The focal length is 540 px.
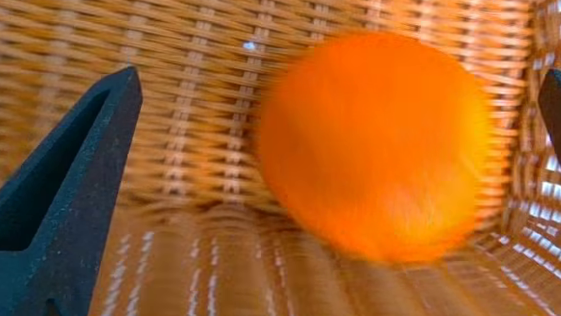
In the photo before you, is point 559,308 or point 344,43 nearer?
point 344,43

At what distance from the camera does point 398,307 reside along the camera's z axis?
6.97 inches

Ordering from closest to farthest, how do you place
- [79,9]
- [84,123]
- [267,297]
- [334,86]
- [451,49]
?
[84,123]
[334,86]
[267,297]
[79,9]
[451,49]

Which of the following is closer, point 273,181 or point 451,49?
point 273,181

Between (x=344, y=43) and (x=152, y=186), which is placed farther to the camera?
(x=152, y=186)

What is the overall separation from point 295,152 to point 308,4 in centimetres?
8.8

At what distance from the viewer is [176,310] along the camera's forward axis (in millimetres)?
164

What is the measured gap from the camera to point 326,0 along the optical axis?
21.6 cm

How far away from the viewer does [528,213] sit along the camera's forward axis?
0.758ft

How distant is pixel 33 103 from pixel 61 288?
0.439 feet

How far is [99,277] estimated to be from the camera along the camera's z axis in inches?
6.74

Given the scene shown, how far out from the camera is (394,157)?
148mm

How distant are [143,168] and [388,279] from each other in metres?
0.099

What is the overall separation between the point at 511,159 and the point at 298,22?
11.2 cm

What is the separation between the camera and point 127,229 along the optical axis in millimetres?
194

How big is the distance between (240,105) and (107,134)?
11.6 centimetres

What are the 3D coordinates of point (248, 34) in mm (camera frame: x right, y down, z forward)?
(-12, -49, 211)

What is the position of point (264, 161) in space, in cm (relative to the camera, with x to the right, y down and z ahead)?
(-0.5, 0.1, 16.0)

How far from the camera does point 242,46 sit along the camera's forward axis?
0.211 m

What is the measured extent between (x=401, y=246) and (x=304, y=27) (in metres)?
0.102

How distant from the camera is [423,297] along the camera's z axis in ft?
0.605

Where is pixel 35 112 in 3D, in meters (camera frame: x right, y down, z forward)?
(-0.088, -0.017, 0.196)

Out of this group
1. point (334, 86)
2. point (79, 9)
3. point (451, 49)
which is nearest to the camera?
point (334, 86)
